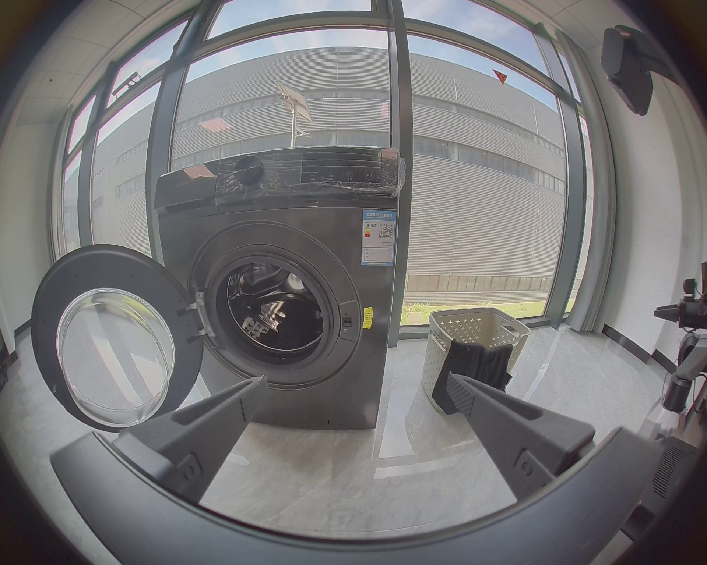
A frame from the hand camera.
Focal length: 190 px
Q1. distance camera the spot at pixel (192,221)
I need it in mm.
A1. 348mm

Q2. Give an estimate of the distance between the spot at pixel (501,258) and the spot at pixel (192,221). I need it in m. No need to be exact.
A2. 1.55m

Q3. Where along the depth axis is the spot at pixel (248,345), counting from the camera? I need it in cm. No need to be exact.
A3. 51cm

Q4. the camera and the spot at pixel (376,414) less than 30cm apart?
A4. no

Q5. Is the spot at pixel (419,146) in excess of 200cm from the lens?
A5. no

